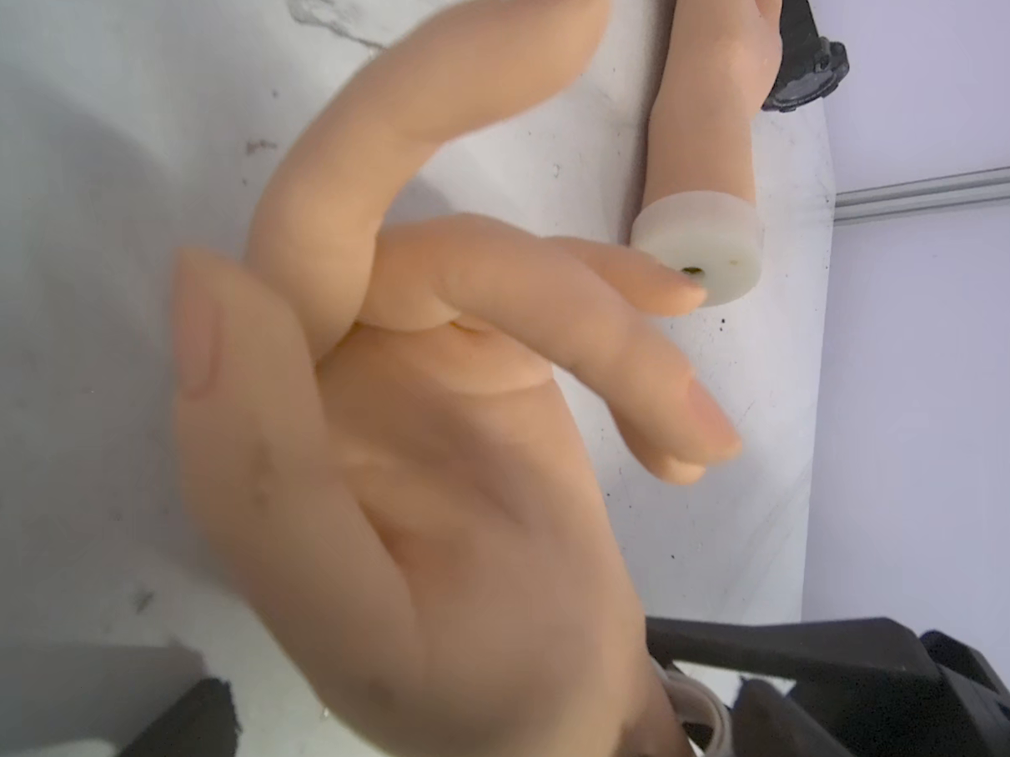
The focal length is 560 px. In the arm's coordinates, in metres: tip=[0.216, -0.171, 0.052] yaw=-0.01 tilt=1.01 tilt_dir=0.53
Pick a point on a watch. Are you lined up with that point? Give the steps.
Watch: pixel (804, 47)
Where the gripper would land if lowered vertically: (490, 709)
Gap right in the picture ≈ 0.324 m
Gap up in the picture ≈ 0.246 m
Picture right, in the arm's axes = (cos(yaw), sin(yaw)) = (cos(-0.01), sin(-0.01)) = (1.000, -0.010)
Picture up, in the arm's axes = (-sin(yaw), cos(yaw)) = (0.010, 1.000)
Move = gap right × picture right + gap up × picture up = 0.324 × (1.000, -0.010) + 0.246 × (0.010, 1.000) = (0.326, 0.243) m
Goal = tip + move = (0.216, -0.171) + (0.326, 0.243) = (0.542, 0.072) m
Length of the move = √(0.326² + 0.243²) = 0.407 m
Lined up (within 0.02 m)? 0.407 ≥ 0.02, so no
